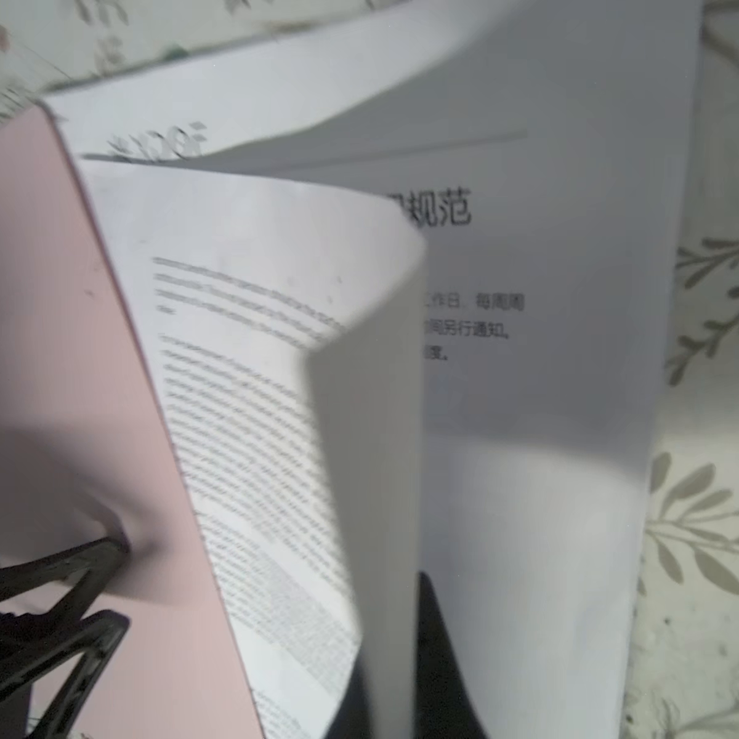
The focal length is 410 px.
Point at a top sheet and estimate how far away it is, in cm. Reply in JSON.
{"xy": [254, 383], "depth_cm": 14.9}
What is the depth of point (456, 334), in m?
0.117
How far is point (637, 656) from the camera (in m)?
0.120
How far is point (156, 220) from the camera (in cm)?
14.7
